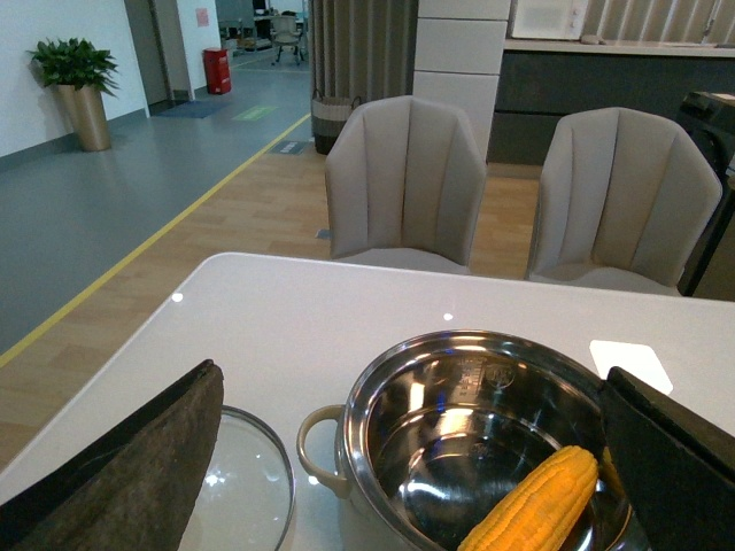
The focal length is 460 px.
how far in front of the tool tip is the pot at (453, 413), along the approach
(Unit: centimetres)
I'd say 25.0 cm.
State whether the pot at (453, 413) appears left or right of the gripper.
Right, as far as I can tell.
